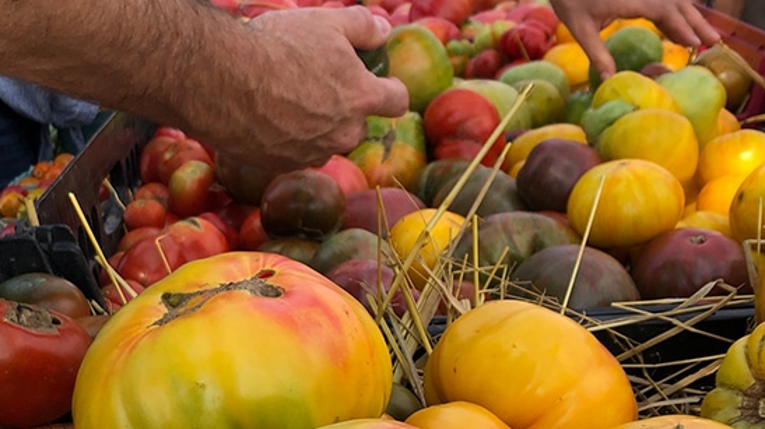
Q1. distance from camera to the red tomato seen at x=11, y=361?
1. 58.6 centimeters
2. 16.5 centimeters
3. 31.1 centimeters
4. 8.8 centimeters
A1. 1. 58.6 centimeters

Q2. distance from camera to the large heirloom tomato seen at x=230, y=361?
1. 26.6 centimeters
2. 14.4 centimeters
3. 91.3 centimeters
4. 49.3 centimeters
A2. 4. 49.3 centimeters

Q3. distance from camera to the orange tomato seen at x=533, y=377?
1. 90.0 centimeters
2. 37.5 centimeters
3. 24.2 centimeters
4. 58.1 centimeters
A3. 4. 58.1 centimeters

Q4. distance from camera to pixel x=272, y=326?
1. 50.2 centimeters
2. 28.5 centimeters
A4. 1. 50.2 centimeters

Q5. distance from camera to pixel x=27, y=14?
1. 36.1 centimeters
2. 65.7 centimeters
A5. 2. 65.7 centimeters

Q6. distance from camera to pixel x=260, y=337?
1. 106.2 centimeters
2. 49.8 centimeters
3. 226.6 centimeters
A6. 2. 49.8 centimeters

